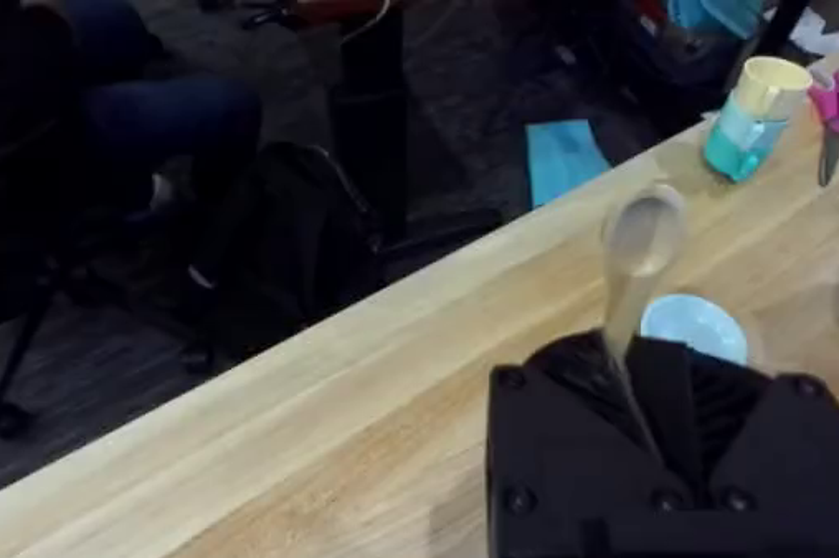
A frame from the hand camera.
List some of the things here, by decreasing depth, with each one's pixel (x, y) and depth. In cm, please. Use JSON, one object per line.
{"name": "blue paper", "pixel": [564, 156], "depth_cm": 184.4}
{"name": "black backpack", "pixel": [294, 243], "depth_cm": 115.0}
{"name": "teal cup", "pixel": [739, 142], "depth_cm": 52.6}
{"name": "yellow cup", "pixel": [767, 88], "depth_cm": 48.6}
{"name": "light blue plate", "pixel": [697, 322], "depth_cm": 45.8}

